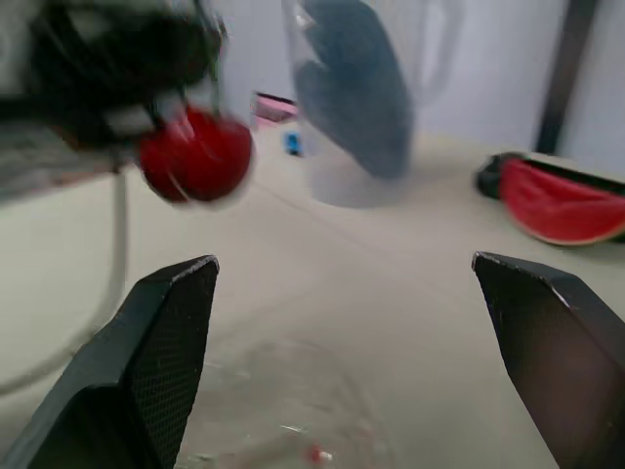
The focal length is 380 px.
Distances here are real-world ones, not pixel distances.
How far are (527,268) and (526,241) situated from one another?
39.0 cm

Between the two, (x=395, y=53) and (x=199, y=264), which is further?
(x=395, y=53)

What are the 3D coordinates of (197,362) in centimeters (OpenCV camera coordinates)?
(-2.5, 2.7, 8.1)

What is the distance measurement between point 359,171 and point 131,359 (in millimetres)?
455

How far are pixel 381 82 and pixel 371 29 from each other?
0.188 feet

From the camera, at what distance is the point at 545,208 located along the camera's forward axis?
1.317 feet

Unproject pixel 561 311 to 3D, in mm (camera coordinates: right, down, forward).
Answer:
(43, 13, 66)

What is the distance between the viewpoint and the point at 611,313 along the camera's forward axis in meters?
0.063

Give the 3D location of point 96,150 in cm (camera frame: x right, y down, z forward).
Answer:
(-8.5, -3.3, 14.9)

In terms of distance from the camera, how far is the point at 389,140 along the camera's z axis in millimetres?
484

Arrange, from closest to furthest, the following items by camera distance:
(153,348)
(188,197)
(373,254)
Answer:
(153,348)
(188,197)
(373,254)

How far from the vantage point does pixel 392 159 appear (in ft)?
1.635

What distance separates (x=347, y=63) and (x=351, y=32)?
1.23 inches

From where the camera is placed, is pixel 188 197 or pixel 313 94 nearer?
pixel 188 197

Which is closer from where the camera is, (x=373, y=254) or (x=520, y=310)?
(x=520, y=310)

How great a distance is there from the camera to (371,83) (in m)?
0.444

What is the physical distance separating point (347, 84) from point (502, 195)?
239 millimetres

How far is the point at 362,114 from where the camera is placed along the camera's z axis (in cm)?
46.1

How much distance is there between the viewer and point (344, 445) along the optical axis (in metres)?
0.238

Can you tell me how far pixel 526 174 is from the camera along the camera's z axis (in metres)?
0.424

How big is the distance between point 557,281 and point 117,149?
152 mm

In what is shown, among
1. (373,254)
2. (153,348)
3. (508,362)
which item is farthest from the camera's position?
(373,254)

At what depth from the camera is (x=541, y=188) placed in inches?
16.07
